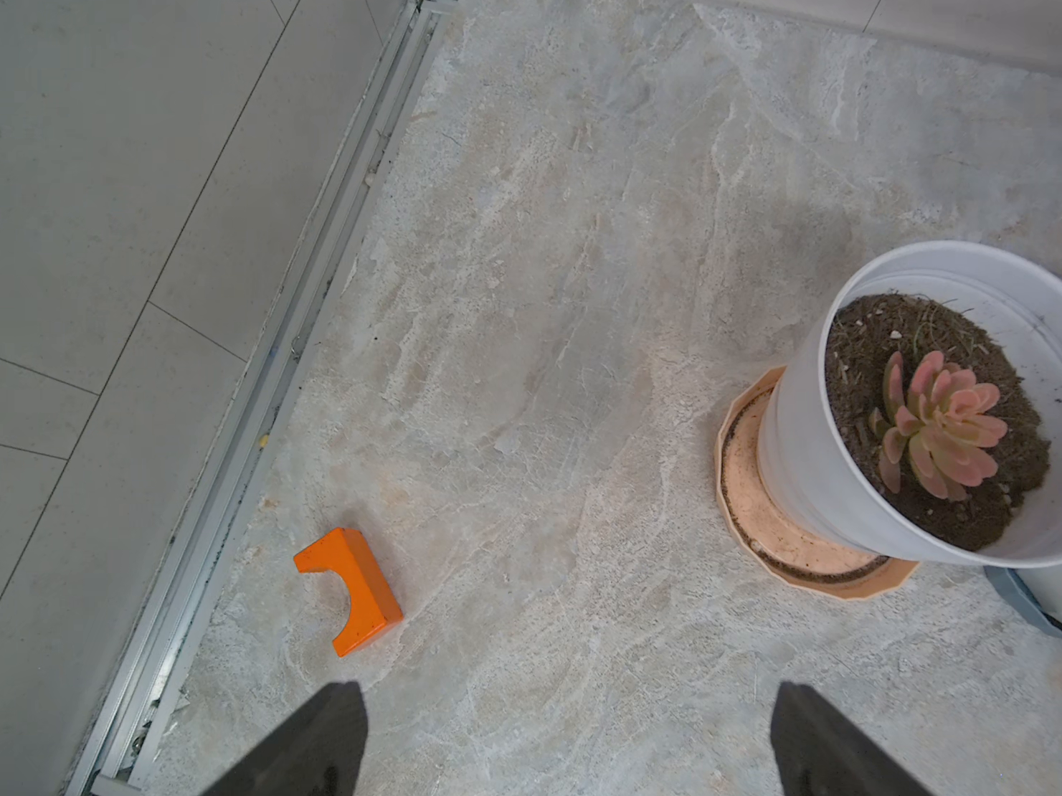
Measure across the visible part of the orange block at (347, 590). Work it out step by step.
Actual size ≈ 5.9 cm
Endpoints: (321, 538), (372, 639)
Size in pixels = sqrt((372 - 321)^2 + (639 - 538)^2) = 113 px
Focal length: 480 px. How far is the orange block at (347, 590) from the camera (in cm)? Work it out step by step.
Depth = focal length * actual size / size in pixels = 480 * 5.9 / 113 = 25.1 cm
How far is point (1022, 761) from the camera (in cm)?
26.9
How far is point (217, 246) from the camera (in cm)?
32.3
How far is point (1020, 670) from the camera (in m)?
0.280
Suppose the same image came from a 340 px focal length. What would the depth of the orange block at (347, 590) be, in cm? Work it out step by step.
Depth = focal length * actual size / size in pixels = 340 * 5.9 / 113 = 17.8 cm
